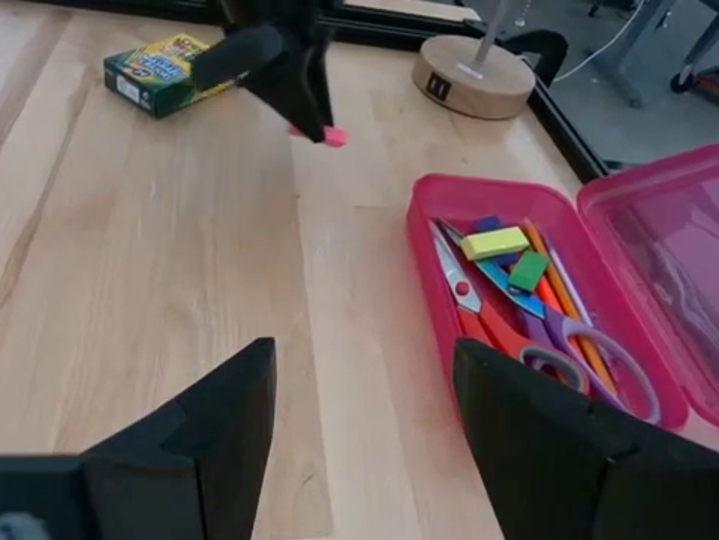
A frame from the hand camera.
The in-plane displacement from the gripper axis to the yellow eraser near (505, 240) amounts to 14 cm to the right and 5 cm down.
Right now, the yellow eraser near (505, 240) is 30 cm from the gripper tips.
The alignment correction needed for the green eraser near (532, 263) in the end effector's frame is 15 cm to the right and 7 cm down.
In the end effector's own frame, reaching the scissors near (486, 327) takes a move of 10 cm to the right, 9 cm down and 20 cm forward.
